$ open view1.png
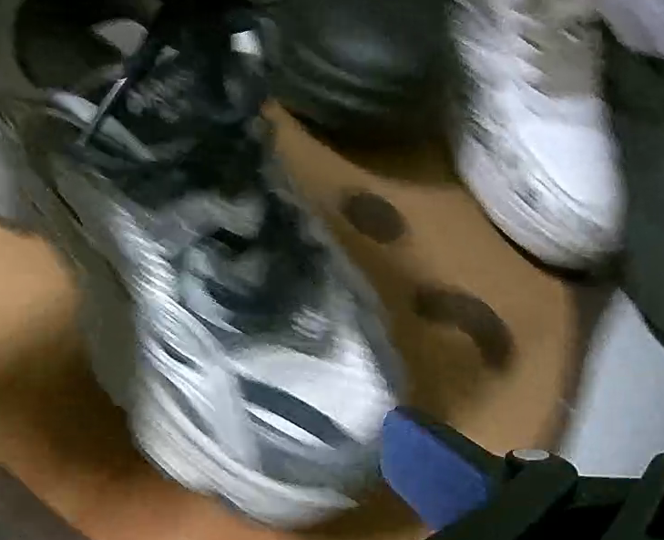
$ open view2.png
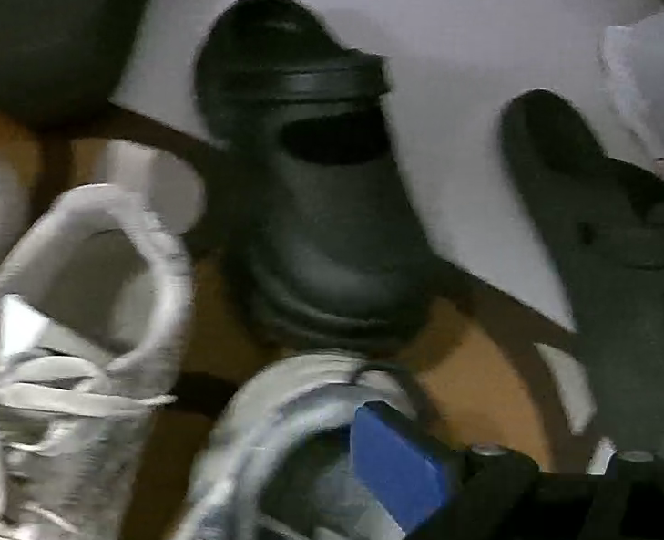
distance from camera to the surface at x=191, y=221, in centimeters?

40.7 centimeters

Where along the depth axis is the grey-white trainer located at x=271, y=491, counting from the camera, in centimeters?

25.8 centimeters

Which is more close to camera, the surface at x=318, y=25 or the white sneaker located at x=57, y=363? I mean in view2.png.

the white sneaker located at x=57, y=363

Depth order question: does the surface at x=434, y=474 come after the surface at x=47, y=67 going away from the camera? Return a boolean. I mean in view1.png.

false

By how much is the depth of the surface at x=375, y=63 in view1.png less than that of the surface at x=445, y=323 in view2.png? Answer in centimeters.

8.2 centimeters

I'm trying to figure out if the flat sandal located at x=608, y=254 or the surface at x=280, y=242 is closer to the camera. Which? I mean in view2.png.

the surface at x=280, y=242

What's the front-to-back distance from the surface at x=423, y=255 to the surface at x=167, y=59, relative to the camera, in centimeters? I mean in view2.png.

10.3 centimeters

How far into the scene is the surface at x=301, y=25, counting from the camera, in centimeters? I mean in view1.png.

35.9 centimeters

